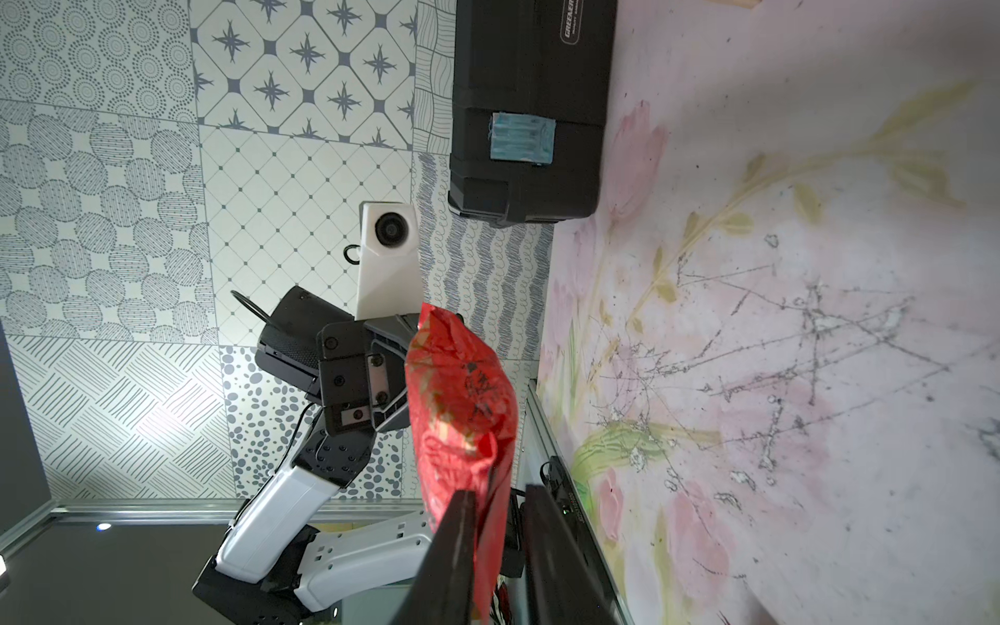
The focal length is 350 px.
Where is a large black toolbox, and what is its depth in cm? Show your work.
Position in the image: (533, 48)
Endpoints: (453, 108), (605, 115)
Size in the image = √((605 - 453)² + (115 - 108)²) = 152 px
Actual size ≈ 17.7 cm
Distance = focal length × actual size / size in the image = 350 × 17.7 / 152 = 40.8 cm
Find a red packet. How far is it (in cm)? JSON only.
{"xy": [463, 400], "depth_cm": 10.2}
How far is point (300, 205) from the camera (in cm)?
60.1
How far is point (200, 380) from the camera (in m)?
0.654
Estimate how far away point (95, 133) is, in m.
0.541
